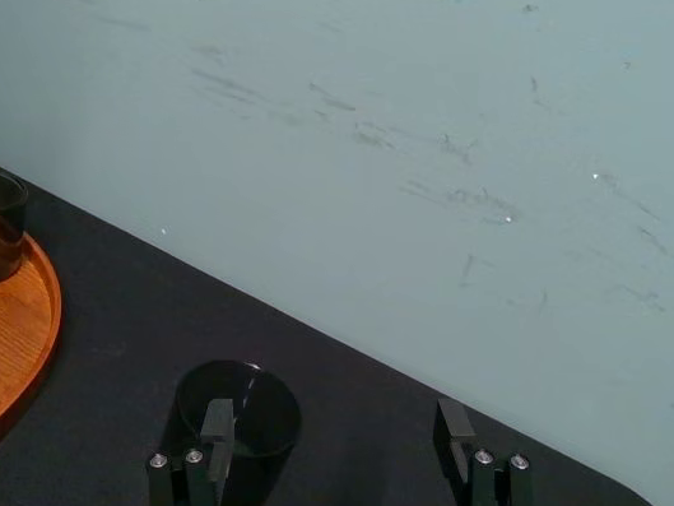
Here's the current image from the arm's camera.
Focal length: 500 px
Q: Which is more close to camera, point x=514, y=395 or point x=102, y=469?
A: point x=102, y=469
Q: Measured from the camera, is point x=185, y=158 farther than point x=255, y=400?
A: yes
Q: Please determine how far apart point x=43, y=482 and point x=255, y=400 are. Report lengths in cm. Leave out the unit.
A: 11
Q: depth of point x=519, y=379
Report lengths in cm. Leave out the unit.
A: 43
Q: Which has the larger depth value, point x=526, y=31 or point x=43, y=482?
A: point x=526, y=31
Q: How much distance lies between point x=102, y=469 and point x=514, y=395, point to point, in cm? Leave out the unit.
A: 33
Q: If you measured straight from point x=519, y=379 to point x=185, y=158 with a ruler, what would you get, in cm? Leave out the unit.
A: 35
